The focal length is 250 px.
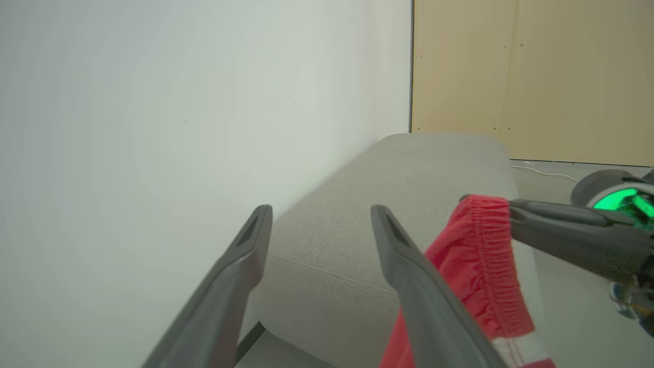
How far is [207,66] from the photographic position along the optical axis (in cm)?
47.2

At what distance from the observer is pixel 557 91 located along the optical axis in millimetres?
1376

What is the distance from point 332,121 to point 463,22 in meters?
1.126

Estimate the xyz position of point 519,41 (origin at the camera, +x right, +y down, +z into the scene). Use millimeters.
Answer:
(1072, -763, 1340)

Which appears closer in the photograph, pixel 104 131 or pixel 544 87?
pixel 104 131

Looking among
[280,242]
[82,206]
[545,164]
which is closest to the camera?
[82,206]

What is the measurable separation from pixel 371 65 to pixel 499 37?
868 millimetres

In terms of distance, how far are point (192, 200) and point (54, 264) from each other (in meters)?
0.213

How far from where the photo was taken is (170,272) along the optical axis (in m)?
0.469

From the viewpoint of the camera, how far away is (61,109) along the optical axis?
12.18 inches

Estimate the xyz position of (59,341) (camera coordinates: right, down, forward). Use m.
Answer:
(-0.390, 0.237, 0.331)

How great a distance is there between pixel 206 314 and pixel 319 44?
0.823m

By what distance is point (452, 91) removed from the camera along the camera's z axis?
152.9cm

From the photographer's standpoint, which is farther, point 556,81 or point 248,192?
point 556,81

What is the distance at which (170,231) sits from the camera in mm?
459

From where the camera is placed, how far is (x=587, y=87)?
51.61 inches

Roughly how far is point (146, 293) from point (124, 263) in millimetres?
76

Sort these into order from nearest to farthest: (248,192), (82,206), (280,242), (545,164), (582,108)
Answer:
(82,206) → (280,242) → (248,192) → (582,108) → (545,164)

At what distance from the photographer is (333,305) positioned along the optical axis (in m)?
0.441

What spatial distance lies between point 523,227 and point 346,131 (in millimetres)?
880

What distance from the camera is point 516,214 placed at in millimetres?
132

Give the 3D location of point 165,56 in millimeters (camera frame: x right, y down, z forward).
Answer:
(-272, -204, 407)
